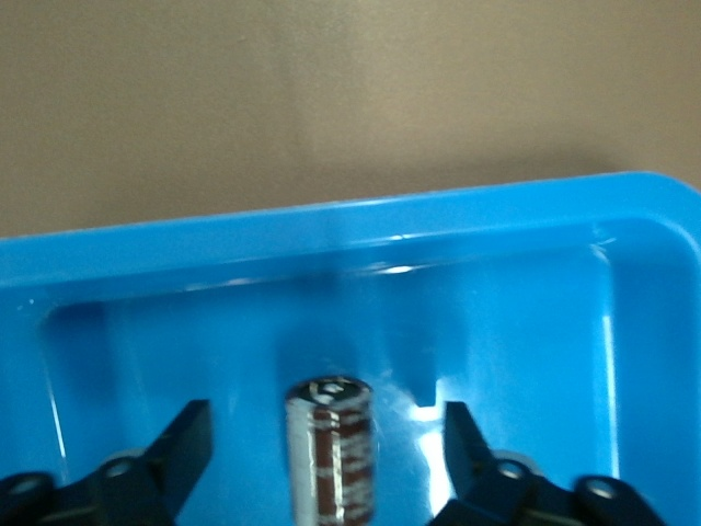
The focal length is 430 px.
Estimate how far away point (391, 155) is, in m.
0.155
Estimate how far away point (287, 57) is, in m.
0.150
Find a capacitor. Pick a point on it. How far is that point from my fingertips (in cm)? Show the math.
Where the fingertips would meet: pixel (327, 428), depth ≈ 16.4 cm
Capacitor: pixel (330, 419), depth ≈ 13.1 cm
Forward = object depth - fingertip depth = 13.1 - 16.4 = -3.3 cm
Right of the fingertips ≈ 0.3 cm
Down from the fingertips ≈ -1.5 cm
Distance = √(forward² + right² + down²) = √((-3.3)² + 0.3² + (-1.5)²) = 3.6 cm
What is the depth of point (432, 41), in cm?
15.2
